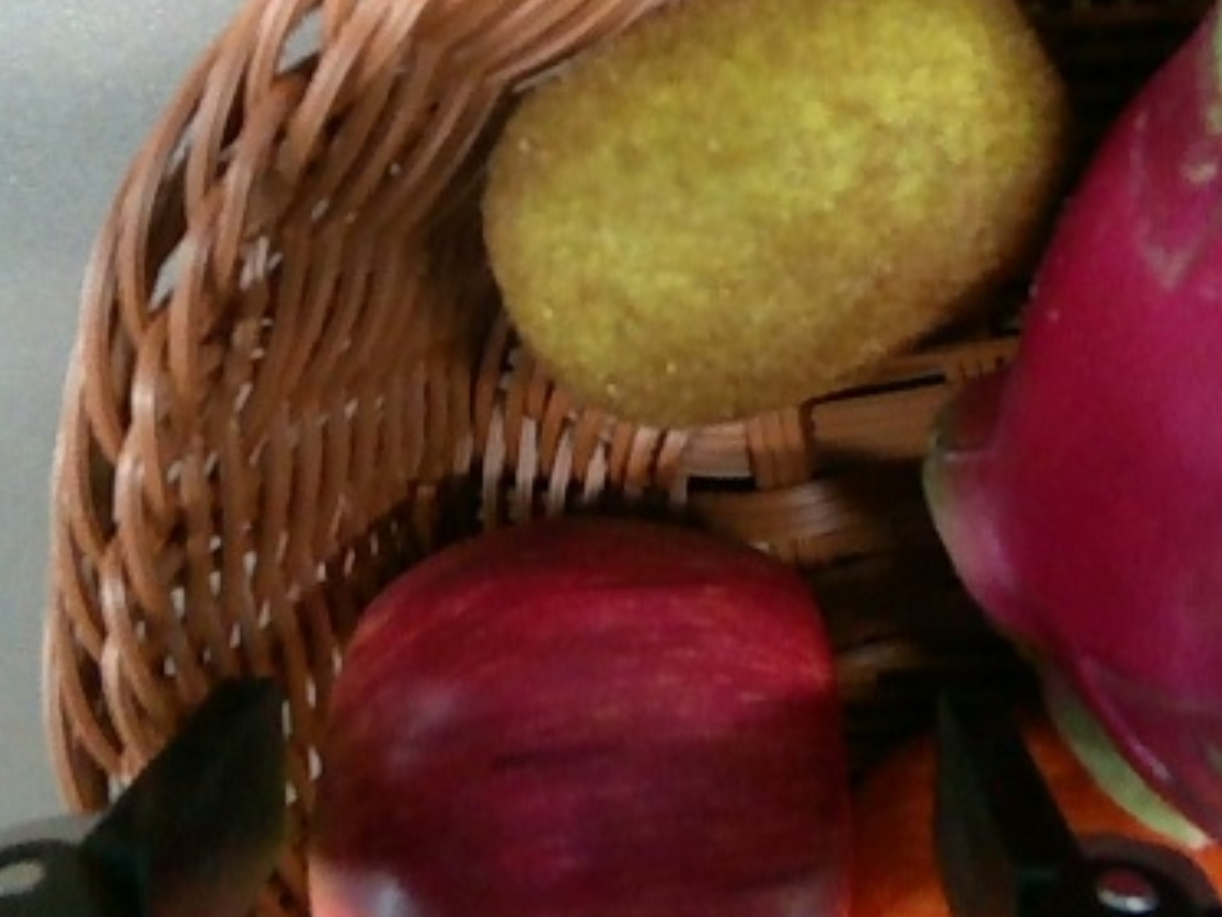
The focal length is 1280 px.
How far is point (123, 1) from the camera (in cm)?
19.5
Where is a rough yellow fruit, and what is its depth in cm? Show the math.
Location: (770, 182)
Edges: (517, 328), (1036, 39)
Apparent size = sqrt((1036 - 517)**2 + (328 - 39)**2) = 594 px
Real size ~ 6.4 cm
Depth = focal length * real size / apparent size = 1280 * 6.4 / 594 = 13.8 cm
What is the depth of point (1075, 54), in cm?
17.2
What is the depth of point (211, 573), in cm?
15.4
